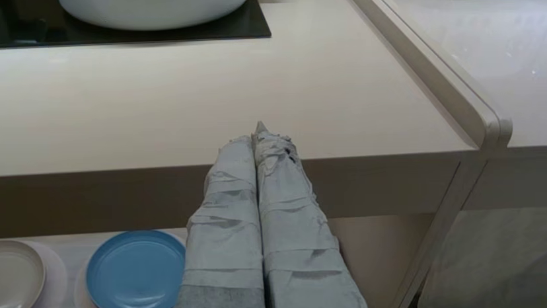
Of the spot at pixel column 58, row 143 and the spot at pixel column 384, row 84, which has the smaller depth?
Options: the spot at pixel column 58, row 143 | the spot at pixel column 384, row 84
the spot at pixel column 58, row 143
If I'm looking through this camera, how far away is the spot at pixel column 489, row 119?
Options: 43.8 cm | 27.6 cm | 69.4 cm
43.8 cm
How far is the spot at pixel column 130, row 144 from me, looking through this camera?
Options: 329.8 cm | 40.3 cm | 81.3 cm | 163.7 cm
40.3 cm
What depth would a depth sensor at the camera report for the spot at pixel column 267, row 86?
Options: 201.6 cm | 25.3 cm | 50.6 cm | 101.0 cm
50.6 cm
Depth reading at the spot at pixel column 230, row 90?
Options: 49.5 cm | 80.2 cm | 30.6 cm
49.5 cm
